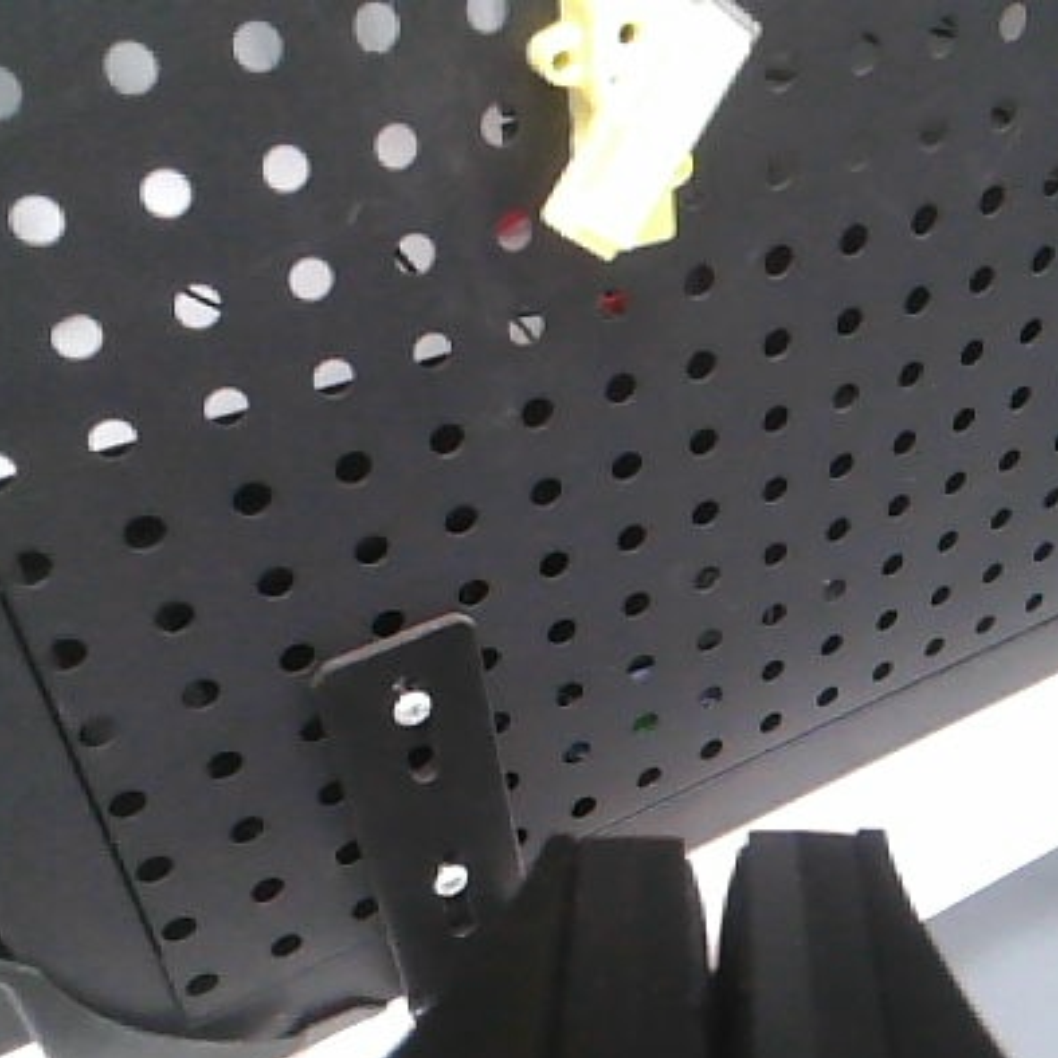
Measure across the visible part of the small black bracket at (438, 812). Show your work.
True span ≈ 2.8 cm
Opposite edges: (360, 837), (504, 793)
Span in the image = √((504 - 360)² + (837 - 793)²) = 151 px
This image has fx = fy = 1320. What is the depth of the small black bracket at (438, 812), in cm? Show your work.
Distance from the camera = focal length · true span / span in the image = 1320 · 2.8 / 151 = 24.5 cm
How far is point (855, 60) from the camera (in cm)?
22.0
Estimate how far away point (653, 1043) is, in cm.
8.2
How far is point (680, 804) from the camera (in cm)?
29.5
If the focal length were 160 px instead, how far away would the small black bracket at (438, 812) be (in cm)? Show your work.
Distance from the camera = focal length · true span / span in the image = 160 · 2.8 / 151 = 3.0 cm
